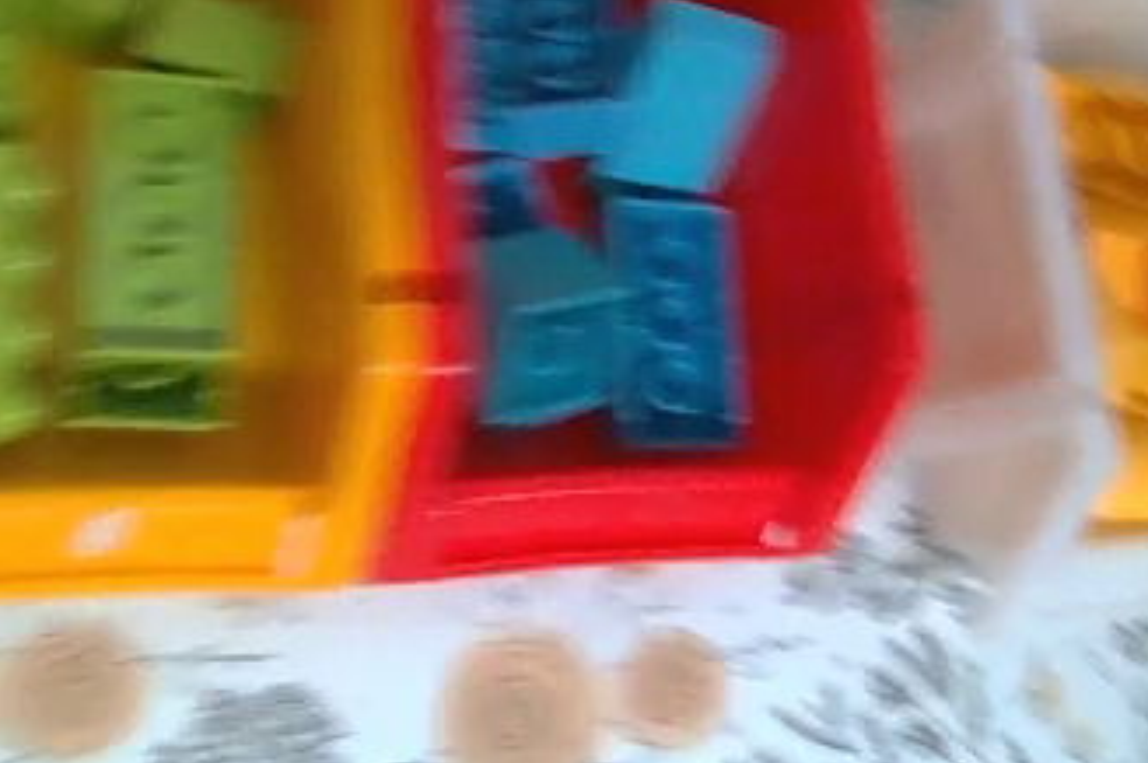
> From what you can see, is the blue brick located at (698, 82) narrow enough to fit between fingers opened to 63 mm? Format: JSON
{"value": true}
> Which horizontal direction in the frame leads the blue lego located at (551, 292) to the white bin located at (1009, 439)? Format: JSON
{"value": "right"}
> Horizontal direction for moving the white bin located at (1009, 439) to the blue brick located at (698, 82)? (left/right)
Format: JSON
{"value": "left"}
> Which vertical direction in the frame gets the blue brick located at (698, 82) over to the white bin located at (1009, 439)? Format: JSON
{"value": "down"}
